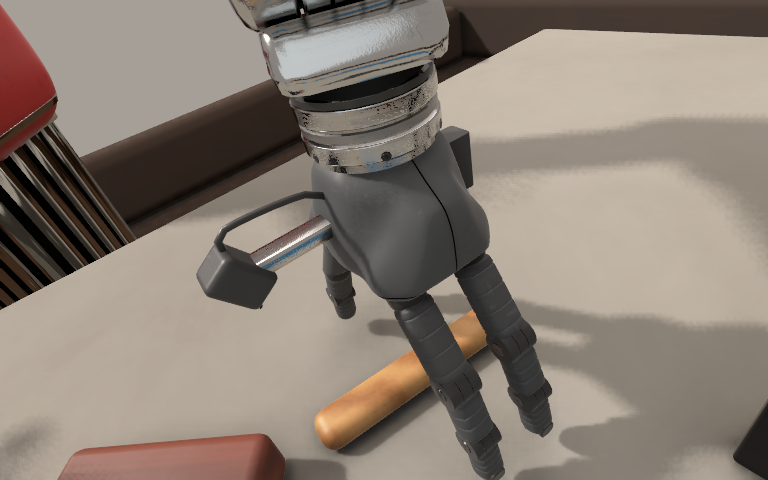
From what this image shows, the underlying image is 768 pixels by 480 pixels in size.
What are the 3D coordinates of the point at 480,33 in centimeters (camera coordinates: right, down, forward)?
(72.0, -154.0, 314.6)

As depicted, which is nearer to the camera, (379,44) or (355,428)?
(379,44)

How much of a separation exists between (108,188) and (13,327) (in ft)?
6.573

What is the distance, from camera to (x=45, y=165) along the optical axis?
2.145ft

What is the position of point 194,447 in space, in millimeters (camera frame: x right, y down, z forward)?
(-108, 119, 241)

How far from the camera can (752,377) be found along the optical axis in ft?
0.815

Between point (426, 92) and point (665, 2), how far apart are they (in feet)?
9.072

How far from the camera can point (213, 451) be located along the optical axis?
0.778ft

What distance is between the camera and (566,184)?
0.434 metres

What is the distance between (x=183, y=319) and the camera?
387mm

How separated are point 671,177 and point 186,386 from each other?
47.2 centimetres

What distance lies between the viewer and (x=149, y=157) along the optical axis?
2.187m

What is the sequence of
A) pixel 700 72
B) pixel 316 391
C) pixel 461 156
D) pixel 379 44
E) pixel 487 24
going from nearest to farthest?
pixel 379 44 → pixel 461 156 → pixel 316 391 → pixel 700 72 → pixel 487 24

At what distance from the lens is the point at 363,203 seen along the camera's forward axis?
0.549ft

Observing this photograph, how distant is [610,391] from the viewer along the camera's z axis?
258mm

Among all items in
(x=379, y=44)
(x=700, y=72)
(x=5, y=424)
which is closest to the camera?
(x=379, y=44)

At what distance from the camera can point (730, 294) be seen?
29.5 centimetres

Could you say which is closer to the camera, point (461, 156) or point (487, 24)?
point (461, 156)

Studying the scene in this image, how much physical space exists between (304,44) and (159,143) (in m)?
2.398

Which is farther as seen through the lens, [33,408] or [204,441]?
[33,408]

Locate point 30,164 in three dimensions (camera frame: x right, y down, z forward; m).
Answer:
(-0.529, -0.113, 0.631)

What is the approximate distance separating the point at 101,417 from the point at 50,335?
0.146 meters

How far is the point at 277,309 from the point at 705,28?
2.687 metres
